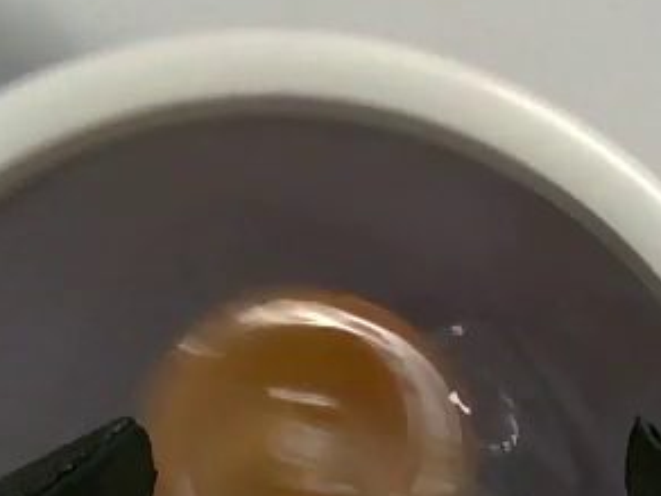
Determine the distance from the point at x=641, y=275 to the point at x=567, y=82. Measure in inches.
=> 13.4 in.
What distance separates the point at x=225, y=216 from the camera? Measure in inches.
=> 10.6 in.
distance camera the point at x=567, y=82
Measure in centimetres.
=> 51.4 cm.
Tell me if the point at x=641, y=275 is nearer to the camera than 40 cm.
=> Yep.
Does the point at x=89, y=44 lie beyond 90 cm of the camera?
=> Nope.
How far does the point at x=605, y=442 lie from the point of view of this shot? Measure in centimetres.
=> 27.7 cm.
